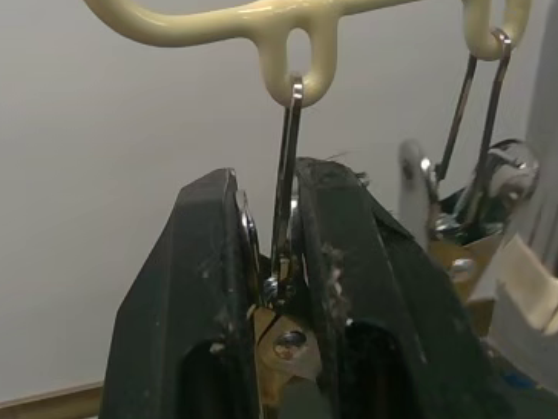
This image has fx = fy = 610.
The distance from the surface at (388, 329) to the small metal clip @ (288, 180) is 0.042m.
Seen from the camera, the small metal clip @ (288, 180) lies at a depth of 0.103m.
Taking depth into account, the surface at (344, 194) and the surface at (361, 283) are 0.020m apart.
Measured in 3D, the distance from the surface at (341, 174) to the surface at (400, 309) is 0.032m.
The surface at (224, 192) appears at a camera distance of 0.092m.
